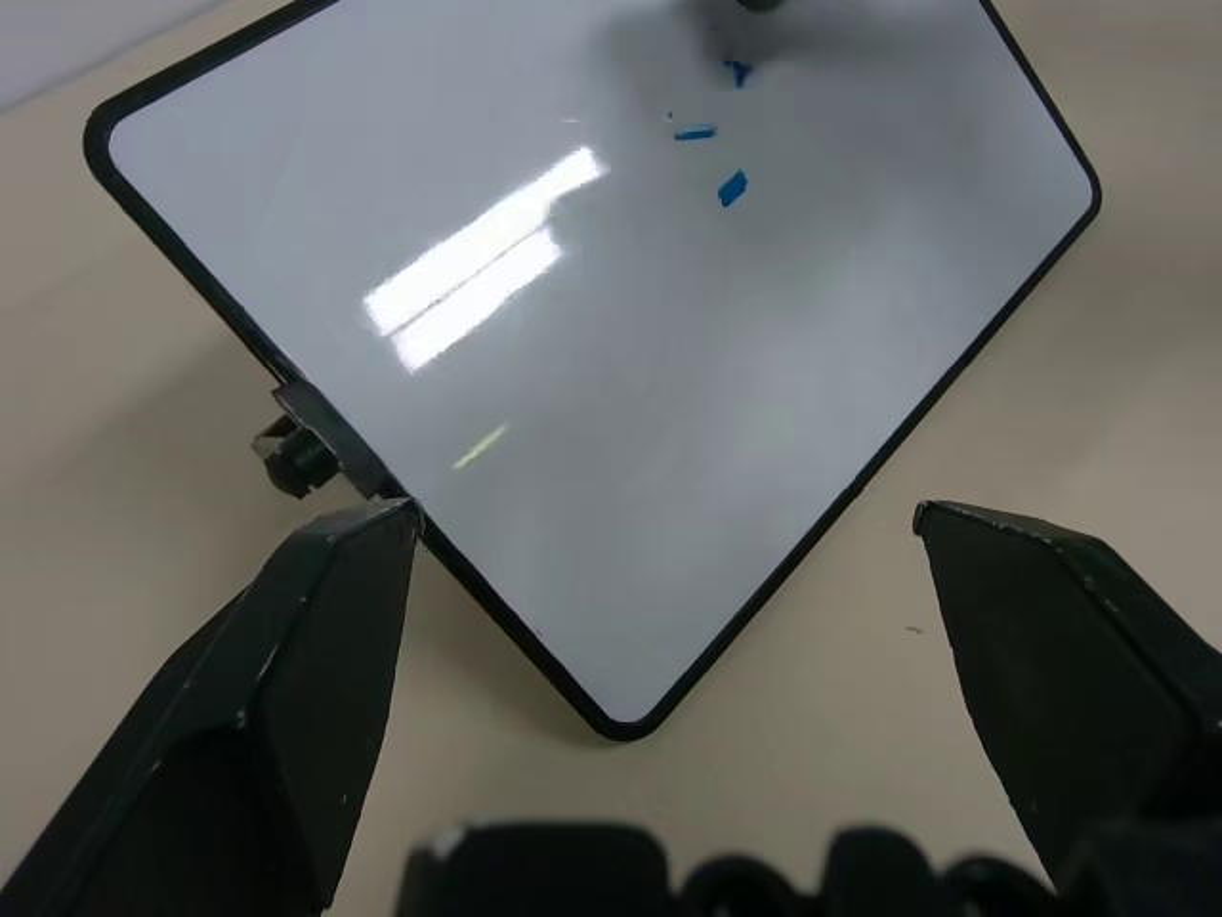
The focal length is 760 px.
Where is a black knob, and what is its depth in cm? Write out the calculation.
Position in the image: (294, 451)
Endpoints: (270, 479), (316, 436)
Apparent size = √((316 − 270)² + (479 − 436)²) = 63 px
True size ≈ 1.1 cm
Depth = focal length × true size ÷ apparent size = 760 × 1.1 ÷ 63 = 13.3 cm
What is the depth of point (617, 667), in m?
0.152
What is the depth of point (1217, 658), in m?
0.064
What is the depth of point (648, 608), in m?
0.157
